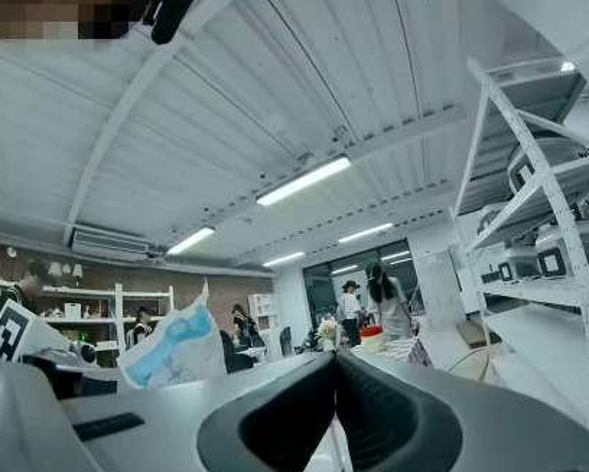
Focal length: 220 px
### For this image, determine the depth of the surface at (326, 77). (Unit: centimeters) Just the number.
161.3

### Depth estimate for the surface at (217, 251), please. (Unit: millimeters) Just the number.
5046

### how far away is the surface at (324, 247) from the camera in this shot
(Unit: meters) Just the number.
4.884

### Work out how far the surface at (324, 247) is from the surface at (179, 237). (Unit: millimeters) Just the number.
3029

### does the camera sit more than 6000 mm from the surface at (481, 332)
No.

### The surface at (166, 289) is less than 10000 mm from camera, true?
Yes.

